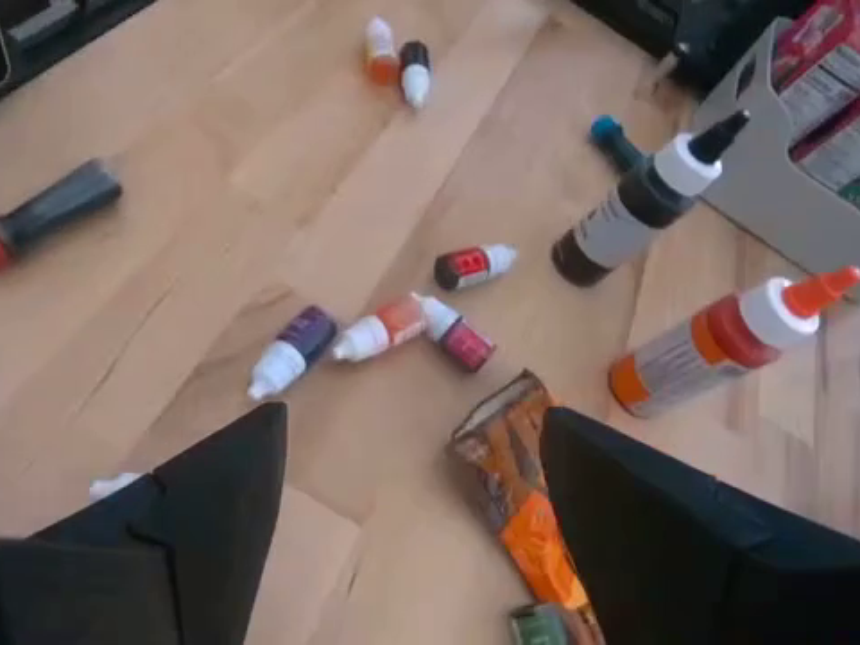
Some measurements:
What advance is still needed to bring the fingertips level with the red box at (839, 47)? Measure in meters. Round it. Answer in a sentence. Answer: Depth-wise, along the approach, the red box at (839, 47) lies in front of the fingers by 0.30 meters.
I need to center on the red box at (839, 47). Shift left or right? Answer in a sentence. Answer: From the hand's current position, the red box at (839, 47) is to the right.
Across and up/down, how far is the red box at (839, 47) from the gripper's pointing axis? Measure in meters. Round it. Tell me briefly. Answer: Move 0.28 meters right and 0.09 meters up.
